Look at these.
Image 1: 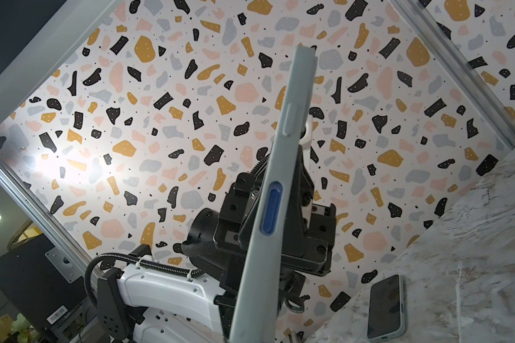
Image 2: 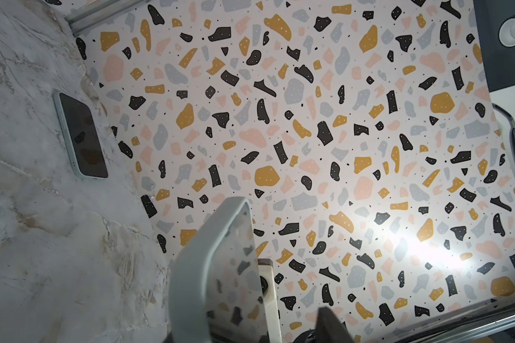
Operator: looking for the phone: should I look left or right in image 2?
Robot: left
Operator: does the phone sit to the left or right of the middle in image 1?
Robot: right
